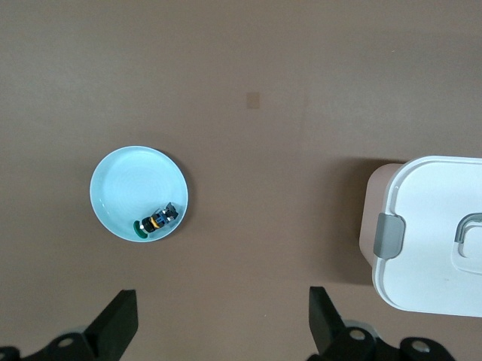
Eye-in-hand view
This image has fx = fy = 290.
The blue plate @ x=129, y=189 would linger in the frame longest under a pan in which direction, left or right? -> left
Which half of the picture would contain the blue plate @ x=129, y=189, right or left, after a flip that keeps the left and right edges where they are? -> left
